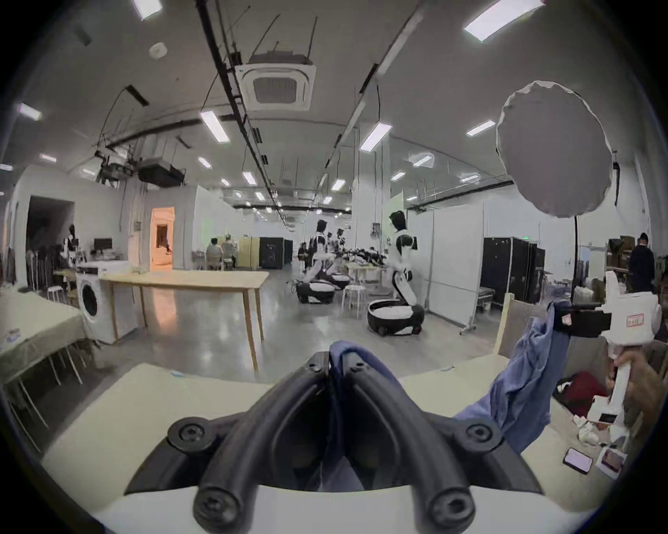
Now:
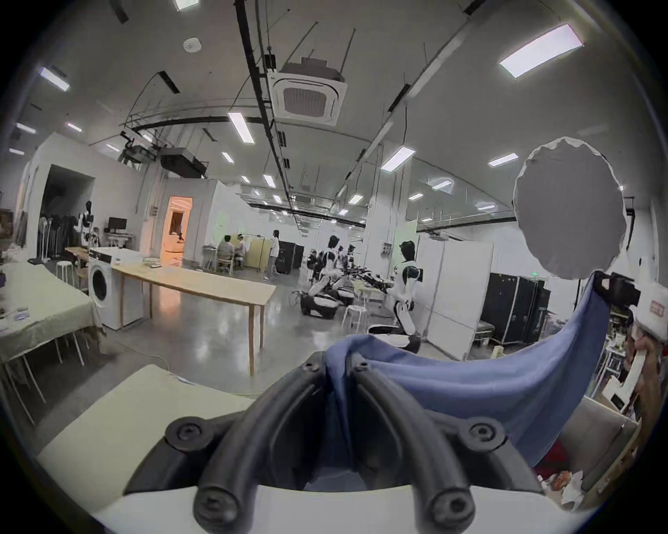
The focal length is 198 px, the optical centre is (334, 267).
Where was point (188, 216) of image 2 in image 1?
[172, 226]
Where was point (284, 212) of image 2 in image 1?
[268, 209]
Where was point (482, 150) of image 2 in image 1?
[458, 121]
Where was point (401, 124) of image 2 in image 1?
[374, 103]
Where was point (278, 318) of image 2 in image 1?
[277, 314]
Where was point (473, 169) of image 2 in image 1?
[452, 142]
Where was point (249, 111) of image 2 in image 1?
[221, 110]
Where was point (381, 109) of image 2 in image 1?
[353, 93]
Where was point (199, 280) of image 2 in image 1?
[189, 277]
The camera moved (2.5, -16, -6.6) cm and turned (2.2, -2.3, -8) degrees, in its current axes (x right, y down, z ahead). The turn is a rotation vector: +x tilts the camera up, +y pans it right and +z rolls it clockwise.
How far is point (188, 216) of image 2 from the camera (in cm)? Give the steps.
Same point in image 1: (172, 226)
Lens distortion: too large to triangulate
Depth ≈ 567.2 cm
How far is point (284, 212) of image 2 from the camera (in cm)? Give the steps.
Same point in image 1: (268, 209)
Lens distortion: small
Corrected for the turn = (268, 209) rotated by (-2.2, 2.3, 8) degrees = (285, 210)
Shift in y = 210 - 212 = -2 px, too small to triangulate
Depth ≈ 793.0 cm
